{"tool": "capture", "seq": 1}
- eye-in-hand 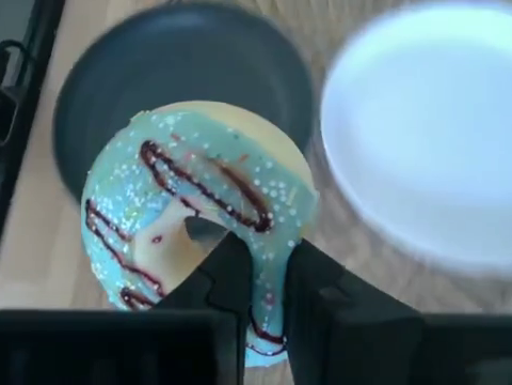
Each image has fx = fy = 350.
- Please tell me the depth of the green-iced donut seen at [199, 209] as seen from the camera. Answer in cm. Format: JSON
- {"result_cm": 10.3}
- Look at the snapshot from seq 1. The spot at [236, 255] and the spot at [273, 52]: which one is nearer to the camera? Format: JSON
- {"result": "spot at [236, 255]"}
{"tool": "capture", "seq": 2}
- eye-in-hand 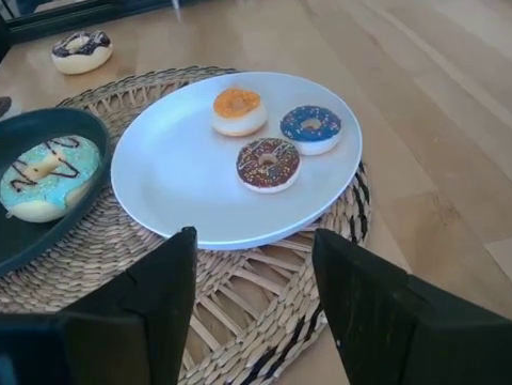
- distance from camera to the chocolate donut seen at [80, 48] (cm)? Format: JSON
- {"result_cm": 43.8}
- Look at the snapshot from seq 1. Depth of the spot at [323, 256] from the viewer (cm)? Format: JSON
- {"result_cm": 8.5}
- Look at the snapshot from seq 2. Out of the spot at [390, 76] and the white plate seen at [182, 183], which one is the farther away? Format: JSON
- {"result": "spot at [390, 76]"}
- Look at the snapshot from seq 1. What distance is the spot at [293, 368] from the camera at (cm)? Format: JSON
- {"result_cm": 8.6}
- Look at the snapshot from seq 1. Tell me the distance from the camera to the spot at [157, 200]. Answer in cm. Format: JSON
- {"result_cm": 10.5}
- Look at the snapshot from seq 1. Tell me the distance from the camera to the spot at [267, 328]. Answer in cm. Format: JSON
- {"result_cm": 9.5}
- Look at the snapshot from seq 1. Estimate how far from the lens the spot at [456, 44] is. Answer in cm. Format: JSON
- {"result_cm": 27.2}
